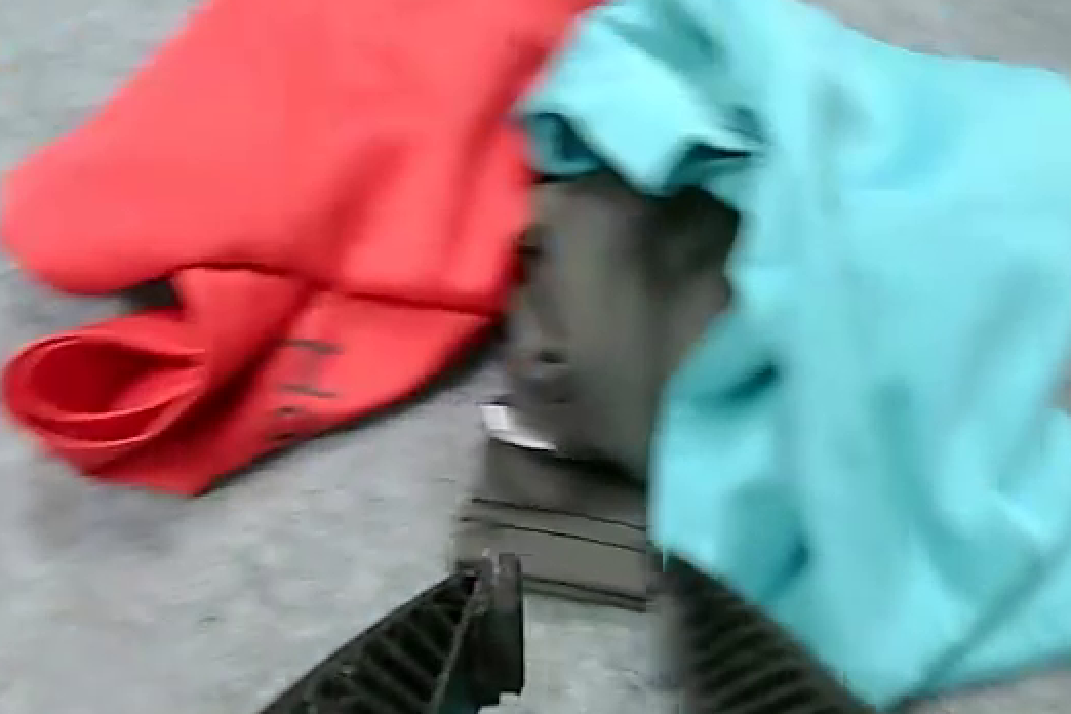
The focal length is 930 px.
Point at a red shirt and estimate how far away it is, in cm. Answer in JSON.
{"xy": [308, 163], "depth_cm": 24.8}
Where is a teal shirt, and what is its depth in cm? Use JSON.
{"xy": [870, 462], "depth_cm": 23.1}
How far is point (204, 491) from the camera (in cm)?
25.7
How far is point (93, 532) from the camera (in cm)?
25.3
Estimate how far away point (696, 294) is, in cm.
24.5
